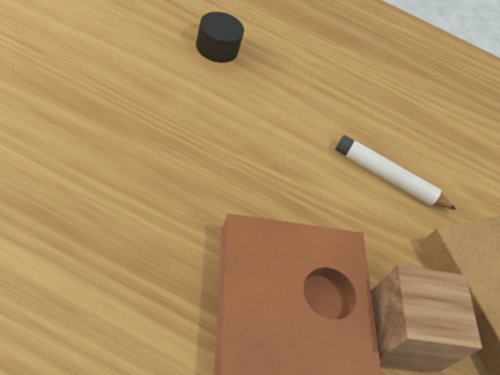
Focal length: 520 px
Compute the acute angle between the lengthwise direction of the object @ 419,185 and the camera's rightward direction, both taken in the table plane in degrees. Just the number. 29
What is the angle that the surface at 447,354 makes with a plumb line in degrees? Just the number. 0
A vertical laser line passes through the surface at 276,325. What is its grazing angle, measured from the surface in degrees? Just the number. 90
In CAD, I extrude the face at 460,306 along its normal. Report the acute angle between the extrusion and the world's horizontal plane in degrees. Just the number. 90
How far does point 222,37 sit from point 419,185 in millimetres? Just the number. 203
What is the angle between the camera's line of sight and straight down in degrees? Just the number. 38
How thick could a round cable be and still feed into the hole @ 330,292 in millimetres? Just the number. 35
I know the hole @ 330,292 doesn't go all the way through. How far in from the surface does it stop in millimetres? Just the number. 12
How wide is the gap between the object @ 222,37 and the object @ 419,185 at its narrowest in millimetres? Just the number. 120
